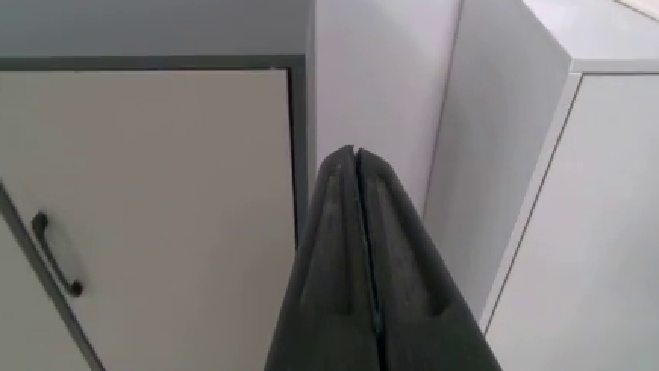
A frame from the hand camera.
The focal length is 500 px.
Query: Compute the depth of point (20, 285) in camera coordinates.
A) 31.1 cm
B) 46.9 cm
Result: B
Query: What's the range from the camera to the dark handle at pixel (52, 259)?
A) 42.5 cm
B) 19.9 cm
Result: A
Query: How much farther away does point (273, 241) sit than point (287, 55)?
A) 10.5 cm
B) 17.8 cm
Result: A
